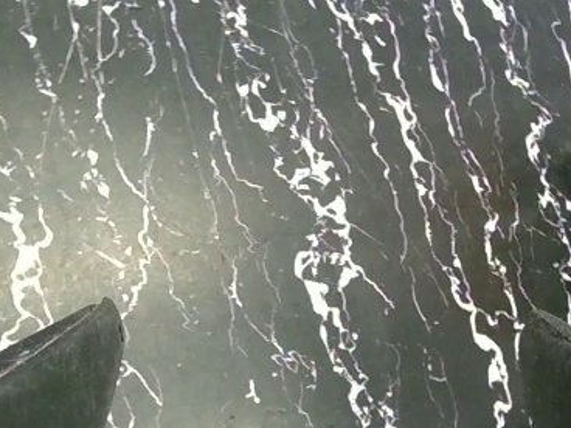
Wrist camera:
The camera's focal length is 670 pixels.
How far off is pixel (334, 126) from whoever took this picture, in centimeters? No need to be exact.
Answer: 53 cm.
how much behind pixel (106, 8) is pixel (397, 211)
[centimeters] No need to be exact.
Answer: 8 cm.
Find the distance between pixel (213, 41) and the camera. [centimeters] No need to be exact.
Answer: 49 cm.
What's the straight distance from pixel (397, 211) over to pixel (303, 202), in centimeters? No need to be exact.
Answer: 9 cm.
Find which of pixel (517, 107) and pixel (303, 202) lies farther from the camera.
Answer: Pixel (517, 107).
